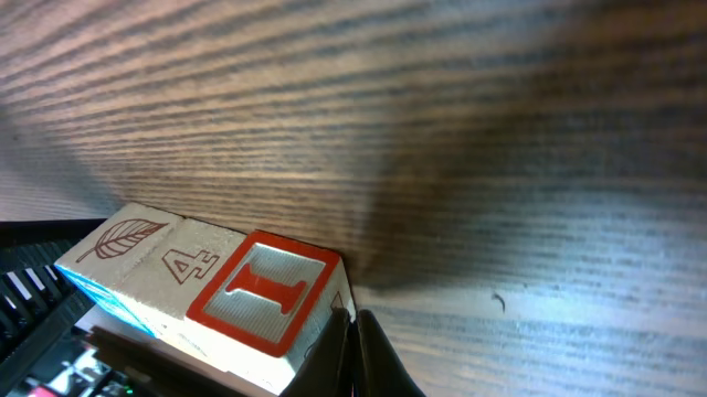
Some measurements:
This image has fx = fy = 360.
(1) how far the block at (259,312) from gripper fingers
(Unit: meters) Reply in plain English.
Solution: 0.025 metres, roughly.
